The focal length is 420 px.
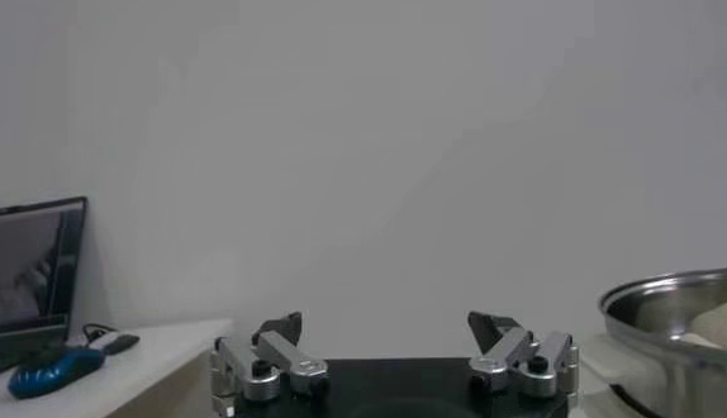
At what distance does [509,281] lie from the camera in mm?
642

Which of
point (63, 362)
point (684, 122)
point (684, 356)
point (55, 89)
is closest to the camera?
point (684, 356)

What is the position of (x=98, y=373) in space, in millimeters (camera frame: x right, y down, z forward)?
(-299, 184, 460)

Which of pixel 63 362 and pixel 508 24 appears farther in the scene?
pixel 508 24

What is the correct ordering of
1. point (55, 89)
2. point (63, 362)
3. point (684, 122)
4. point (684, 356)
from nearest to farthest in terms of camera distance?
point (684, 356) → point (63, 362) → point (684, 122) → point (55, 89)

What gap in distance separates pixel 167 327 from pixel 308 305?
218mm

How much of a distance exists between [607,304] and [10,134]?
0.95m

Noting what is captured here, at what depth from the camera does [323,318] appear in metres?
0.67

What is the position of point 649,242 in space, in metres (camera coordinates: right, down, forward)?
(0.434, 0.051, 0.623)

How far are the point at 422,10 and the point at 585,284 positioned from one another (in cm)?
49.1

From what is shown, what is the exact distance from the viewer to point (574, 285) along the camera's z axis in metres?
0.63

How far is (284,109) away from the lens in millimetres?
672

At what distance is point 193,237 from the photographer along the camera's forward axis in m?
0.69

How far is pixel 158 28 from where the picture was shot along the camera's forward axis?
0.69 m

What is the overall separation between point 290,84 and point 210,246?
0.965 ft

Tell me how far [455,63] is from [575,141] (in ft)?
0.71

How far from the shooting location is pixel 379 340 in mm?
662

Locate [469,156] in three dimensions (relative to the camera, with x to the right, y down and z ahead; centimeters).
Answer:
(16.4, -8.1, 64.5)

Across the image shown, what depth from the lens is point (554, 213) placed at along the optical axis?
63.5cm

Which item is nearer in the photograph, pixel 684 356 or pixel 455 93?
pixel 684 356

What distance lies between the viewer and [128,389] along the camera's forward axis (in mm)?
410

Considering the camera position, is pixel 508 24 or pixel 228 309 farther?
pixel 228 309

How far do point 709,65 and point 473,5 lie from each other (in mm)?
358
